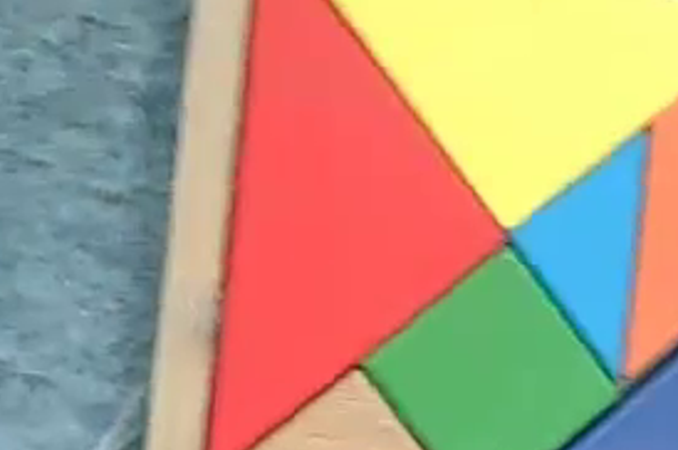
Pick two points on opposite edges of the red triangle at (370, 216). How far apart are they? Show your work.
Physical span ≈ 4.8 cm
Endpoints: (233, 202), (501, 231)
Apparent span = √((501 − 233)² + (231 − 202)²) = 270 px
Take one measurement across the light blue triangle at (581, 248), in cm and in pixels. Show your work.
Physical span ≈ 2.4 cm
Endpoints: (512, 241), (635, 254)
Apparent span = √((635 − 512)² + (254 − 241)²) = 124 px
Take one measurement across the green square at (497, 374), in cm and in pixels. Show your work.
Physical span ≈ 3.4 cm
Endpoints: (419, 438), (563, 321)
Apparent span = √((563 − 419)² + (438 − 321)²) = 186 px
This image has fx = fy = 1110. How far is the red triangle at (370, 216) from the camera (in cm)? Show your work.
Depth = focal length × physical span ÷ apparent span = 1110 × 4.8 ÷ 270 = 19.7 cm
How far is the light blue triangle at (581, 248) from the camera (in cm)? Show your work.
Depth = focal length × physical span ÷ apparent span = 1110 × 2.4 ÷ 124 = 21.5 cm
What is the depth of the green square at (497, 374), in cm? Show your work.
Depth = focal length × physical span ÷ apparent span = 1110 × 3.4 ÷ 186 = 20.3 cm
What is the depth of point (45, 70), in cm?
19.5
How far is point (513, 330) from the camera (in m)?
0.204
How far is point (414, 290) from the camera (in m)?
0.200
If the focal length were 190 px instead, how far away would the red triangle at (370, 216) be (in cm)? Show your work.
Depth = focal length × physical span ÷ apparent span = 190 × 4.8 ÷ 270 = 3.4 cm
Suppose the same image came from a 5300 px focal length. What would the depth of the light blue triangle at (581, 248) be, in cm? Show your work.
Depth = focal length × physical span ÷ apparent span = 5300 × 2.4 ÷ 124 = 102.6 cm
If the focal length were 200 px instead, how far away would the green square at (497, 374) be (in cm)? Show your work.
Depth = focal length × physical span ÷ apparent span = 200 × 3.4 ÷ 186 = 3.7 cm
